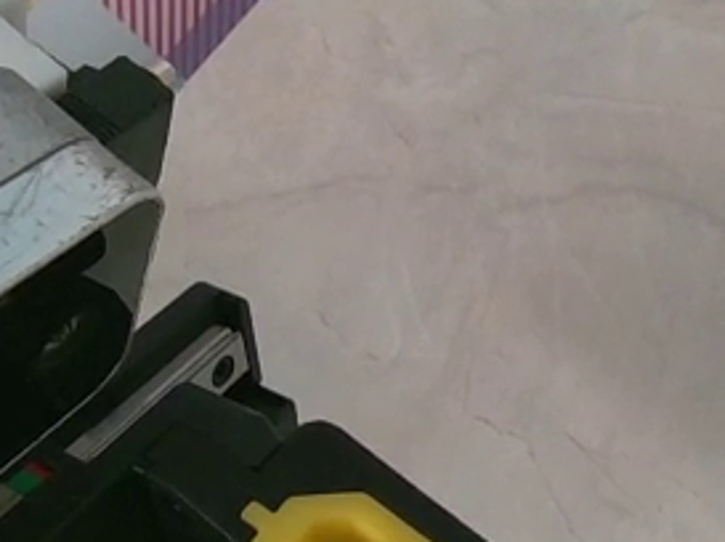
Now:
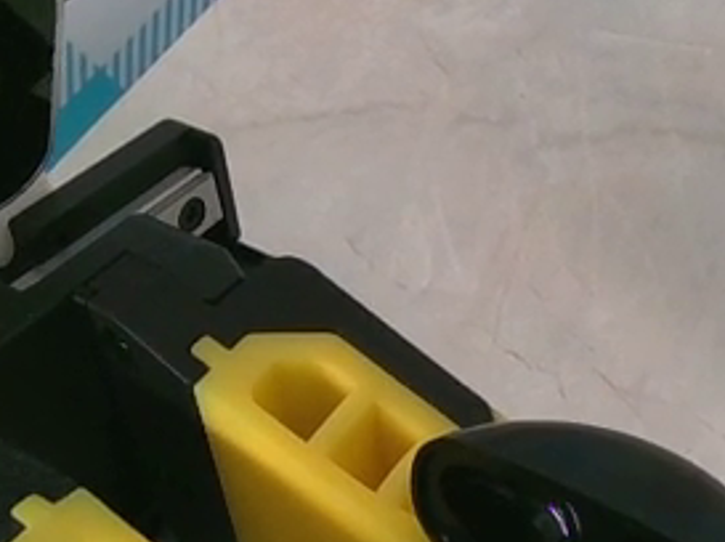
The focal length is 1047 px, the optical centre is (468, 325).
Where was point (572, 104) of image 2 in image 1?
[530, 168]
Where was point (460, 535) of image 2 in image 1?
moved
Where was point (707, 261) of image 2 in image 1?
[668, 317]
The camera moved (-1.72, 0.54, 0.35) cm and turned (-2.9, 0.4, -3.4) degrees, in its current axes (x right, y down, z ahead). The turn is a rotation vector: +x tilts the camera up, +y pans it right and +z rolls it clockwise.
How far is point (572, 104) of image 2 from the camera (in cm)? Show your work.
In image 1: (530, 168)
Lens distortion: small
Corrected for the turn = (530, 168) rotated by (2.9, -0.4, 3.4) degrees = (534, 117)
Shift in x = 534 − 572 = -38 px
Pixels from centre = 534 − 468 = 66 px
Depth = (focal length × move right − pixels from centre × move ahead) ÷ shift = (1047 × (-1.72) − 66 × 0.35) ÷ (-38) = (-1800.84 − 23.1) ÷ (-38) = -1823.94 ÷ (-38) = 48.0 cm
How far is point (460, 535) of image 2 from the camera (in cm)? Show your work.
In image 1: it moved, so can't triangulate
Depth by eye ≈ 11.9 cm
